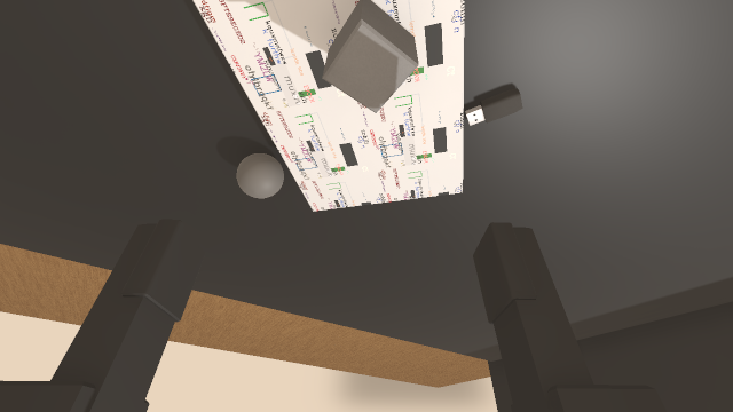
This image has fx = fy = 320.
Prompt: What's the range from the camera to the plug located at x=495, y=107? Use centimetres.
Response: 23.2

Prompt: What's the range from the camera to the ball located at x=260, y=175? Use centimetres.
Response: 26.1

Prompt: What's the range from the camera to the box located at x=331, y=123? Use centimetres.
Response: 18.8

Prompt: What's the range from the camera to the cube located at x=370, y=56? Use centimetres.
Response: 12.7

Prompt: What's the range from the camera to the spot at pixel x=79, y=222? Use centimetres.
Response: 37.8

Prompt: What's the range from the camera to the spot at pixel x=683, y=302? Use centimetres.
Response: 50.5

